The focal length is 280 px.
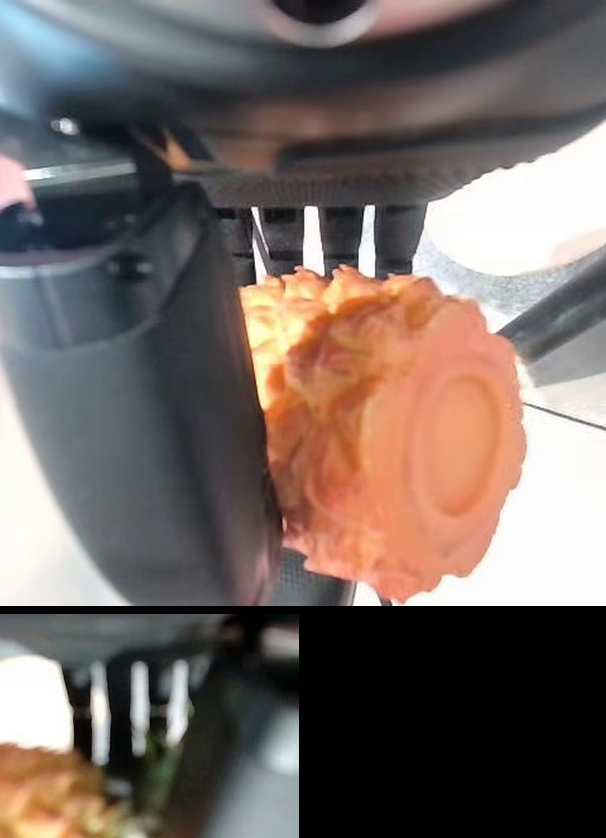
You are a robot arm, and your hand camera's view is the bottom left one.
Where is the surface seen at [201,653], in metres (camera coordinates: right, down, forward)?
(0.013, -0.019, 0.074)

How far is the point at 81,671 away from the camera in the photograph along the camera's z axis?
4.49 inches

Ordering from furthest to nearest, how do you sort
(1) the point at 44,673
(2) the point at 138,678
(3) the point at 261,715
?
1. (1) the point at 44,673
2. (2) the point at 138,678
3. (3) the point at 261,715

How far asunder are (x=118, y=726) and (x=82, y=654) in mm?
52

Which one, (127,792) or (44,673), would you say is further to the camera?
(44,673)

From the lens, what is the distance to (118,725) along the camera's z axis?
0.124 m

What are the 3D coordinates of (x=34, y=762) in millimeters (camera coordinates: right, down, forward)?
(-49, 16, 115)

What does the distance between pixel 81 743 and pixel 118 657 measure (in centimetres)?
6.7

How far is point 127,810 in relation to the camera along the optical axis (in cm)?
12.6

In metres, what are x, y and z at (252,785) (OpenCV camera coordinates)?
(0.021, 0.012, 0.055)

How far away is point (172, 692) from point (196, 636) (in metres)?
0.053

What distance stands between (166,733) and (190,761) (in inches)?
2.31

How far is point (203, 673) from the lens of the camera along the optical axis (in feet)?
0.215

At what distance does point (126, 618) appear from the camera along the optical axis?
0.058 meters

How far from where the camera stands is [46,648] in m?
0.071

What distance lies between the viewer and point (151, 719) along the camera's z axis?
12.8 cm

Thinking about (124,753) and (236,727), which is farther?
(124,753)

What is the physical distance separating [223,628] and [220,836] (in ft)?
0.161

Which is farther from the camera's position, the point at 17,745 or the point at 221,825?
the point at 17,745

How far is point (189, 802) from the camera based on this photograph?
7.3 centimetres

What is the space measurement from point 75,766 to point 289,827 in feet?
0.300

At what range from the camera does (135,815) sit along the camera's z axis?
12.4cm

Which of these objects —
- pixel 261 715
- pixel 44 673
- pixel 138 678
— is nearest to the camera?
pixel 261 715
